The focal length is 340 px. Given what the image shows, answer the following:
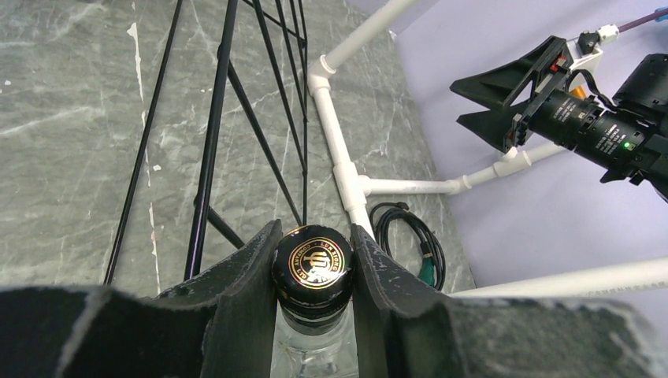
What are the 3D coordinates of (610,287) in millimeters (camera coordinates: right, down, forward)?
(242, 84, 294)

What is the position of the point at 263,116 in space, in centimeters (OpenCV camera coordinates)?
(-9.4, -10.1, 46.0)

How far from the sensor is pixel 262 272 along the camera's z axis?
9.0 cm

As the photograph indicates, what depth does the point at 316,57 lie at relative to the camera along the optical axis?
59.5 centimetres

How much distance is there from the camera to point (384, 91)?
72.8 cm

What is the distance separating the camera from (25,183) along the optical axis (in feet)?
0.856

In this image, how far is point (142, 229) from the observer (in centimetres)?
30.6

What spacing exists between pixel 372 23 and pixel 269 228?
0.413 m

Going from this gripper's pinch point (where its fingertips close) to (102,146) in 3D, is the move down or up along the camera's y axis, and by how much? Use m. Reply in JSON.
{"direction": "up", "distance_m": 0.059}

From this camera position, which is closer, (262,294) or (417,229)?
(262,294)

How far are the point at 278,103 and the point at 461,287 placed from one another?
48.2 centimetres

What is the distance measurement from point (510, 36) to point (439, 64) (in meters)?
0.163

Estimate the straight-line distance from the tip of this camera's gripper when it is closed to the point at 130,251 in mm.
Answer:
226

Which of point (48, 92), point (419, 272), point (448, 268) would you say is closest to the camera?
point (48, 92)

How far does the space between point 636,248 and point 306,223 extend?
55.9cm

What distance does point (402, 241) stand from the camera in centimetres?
57.3

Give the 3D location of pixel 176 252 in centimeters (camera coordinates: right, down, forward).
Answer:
(-14.8, 5.8, 32.0)

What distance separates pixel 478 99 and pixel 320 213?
0.810 feet

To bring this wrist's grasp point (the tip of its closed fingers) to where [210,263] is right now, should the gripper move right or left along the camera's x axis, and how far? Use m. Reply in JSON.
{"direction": "left", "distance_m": 0.116}

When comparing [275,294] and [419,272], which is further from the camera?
[419,272]

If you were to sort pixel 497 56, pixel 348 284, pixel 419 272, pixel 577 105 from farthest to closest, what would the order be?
pixel 497 56 → pixel 419 272 → pixel 577 105 → pixel 348 284

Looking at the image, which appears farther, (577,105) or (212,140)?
(577,105)

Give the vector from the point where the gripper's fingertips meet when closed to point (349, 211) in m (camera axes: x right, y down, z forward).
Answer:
(0.029, 0.012, 0.338)

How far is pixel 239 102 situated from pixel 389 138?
0.328m

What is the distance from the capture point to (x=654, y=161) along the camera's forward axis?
13.32 inches

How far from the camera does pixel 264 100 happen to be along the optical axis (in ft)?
1.544

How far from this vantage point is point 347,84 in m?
0.637
